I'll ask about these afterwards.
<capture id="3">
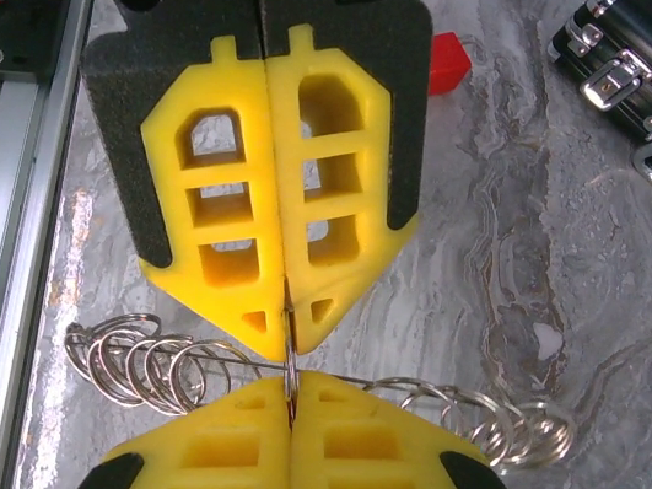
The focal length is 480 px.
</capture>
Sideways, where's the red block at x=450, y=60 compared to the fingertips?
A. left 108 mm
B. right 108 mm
B

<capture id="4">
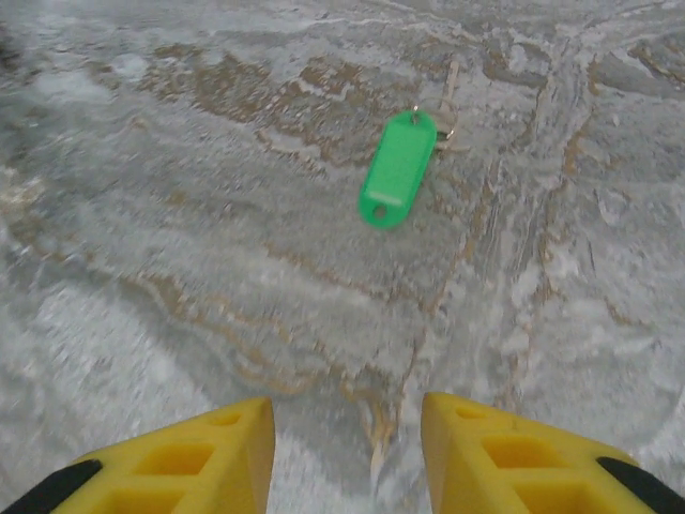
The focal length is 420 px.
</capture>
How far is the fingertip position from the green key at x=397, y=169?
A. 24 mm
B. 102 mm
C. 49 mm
B

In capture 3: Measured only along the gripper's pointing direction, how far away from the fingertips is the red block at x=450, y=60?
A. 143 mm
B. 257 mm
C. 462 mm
B

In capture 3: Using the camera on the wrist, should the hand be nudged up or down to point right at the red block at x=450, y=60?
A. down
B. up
B

